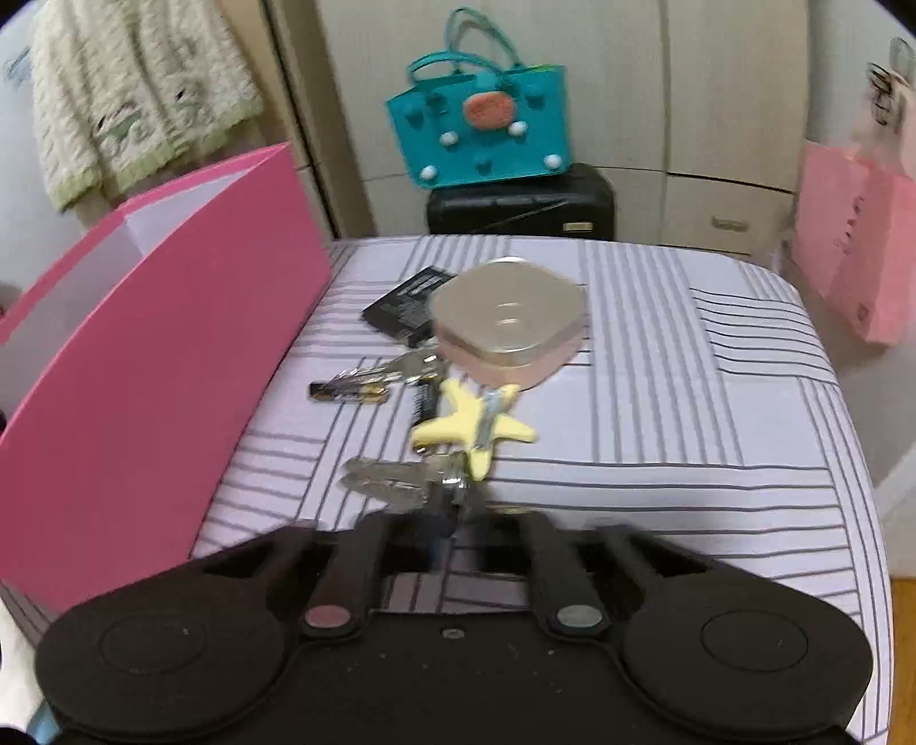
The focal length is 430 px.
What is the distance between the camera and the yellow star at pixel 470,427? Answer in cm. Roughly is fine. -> Its depth is about 19 cm.
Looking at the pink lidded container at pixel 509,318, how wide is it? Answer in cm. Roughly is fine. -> Looks like 8 cm.
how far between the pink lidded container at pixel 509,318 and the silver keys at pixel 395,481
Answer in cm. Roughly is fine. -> Roughly 9 cm.
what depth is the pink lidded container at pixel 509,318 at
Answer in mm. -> Around 206 mm.
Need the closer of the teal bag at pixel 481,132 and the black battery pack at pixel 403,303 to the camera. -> The black battery pack is in front.
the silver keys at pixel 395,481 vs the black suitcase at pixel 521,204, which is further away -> That would be the black suitcase.
